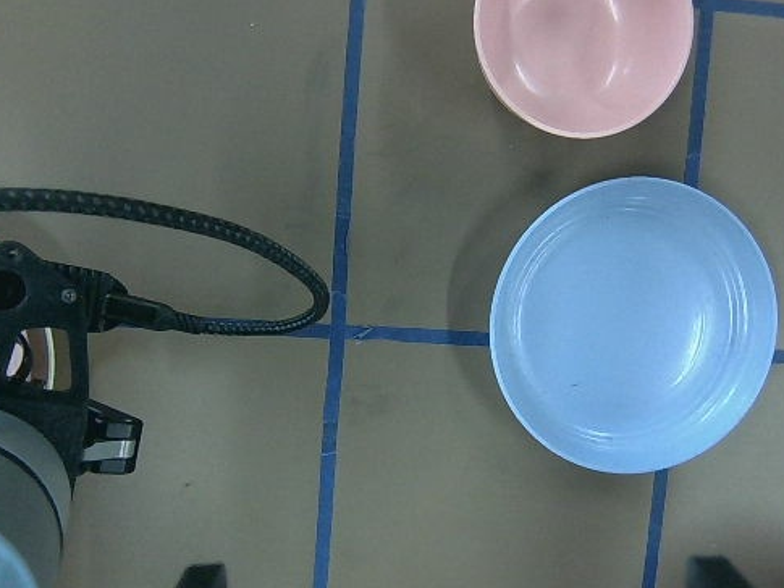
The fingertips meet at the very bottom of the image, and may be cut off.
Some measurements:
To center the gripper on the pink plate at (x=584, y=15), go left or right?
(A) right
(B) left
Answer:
(A)
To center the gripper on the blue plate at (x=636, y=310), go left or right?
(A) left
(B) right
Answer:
(B)
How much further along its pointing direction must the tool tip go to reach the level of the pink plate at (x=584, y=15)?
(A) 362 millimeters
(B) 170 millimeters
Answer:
(A)
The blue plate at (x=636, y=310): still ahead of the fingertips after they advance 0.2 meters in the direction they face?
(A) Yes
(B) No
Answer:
(A)
